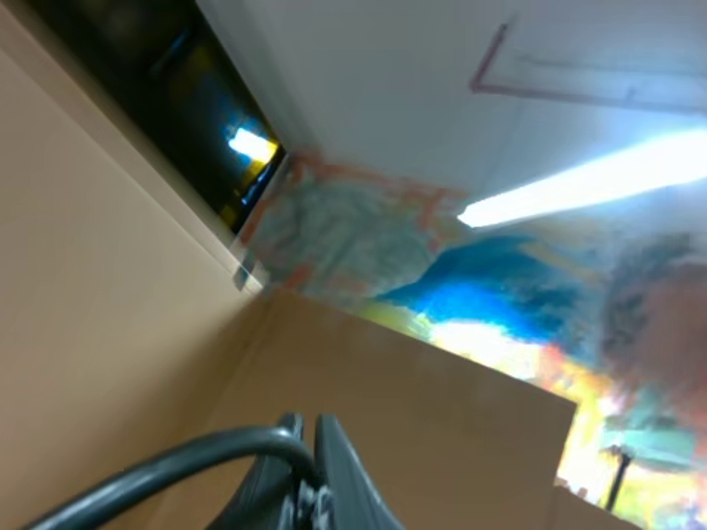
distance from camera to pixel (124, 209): 2.3 ft
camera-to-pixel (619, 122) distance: 7.3 ft
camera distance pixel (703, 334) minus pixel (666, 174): 1.1 ft
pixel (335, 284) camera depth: 10.1 ft
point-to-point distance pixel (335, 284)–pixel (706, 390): 6.3 ft
